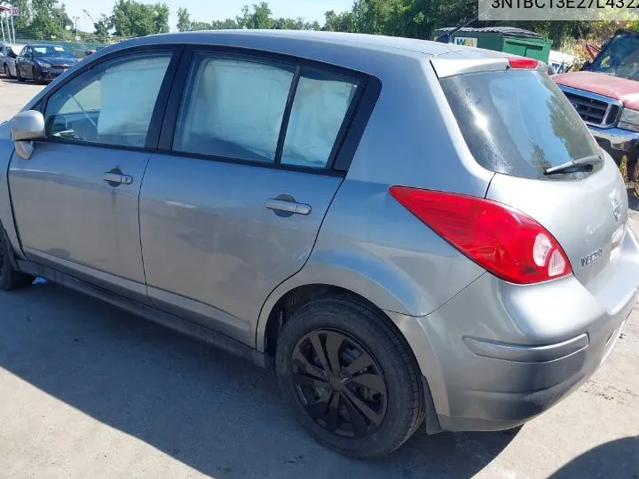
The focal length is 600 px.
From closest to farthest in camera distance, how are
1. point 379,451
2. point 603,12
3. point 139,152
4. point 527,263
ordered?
1. point 527,263
2. point 379,451
3. point 139,152
4. point 603,12

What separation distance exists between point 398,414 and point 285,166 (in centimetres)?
122

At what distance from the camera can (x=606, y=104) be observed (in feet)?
26.8

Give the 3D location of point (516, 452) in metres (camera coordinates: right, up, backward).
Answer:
(0.95, -1.03, -2.88)

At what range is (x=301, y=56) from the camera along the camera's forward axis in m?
2.85

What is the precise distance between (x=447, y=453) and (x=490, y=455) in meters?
0.20

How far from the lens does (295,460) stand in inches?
109

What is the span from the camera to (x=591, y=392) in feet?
11.1

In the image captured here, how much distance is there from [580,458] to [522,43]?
1474cm

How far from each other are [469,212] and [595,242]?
0.68 meters

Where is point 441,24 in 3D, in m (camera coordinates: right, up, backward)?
(7.91, 13.95, -39.42)

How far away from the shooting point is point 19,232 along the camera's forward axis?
159 inches

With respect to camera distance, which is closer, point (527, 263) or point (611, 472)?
point (527, 263)

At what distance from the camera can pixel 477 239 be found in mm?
2267

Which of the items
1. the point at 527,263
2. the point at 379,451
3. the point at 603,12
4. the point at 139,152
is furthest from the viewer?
the point at 603,12

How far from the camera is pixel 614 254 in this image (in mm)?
2847

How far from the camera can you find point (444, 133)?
2412 millimetres

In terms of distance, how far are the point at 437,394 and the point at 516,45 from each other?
1506 cm

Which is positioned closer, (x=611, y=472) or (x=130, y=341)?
(x=611, y=472)

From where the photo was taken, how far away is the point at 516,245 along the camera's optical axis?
7.37 ft

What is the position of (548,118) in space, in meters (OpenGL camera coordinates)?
(1.08, 0.57, -2.87)

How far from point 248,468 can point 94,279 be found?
1647 mm

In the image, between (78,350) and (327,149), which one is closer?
(327,149)
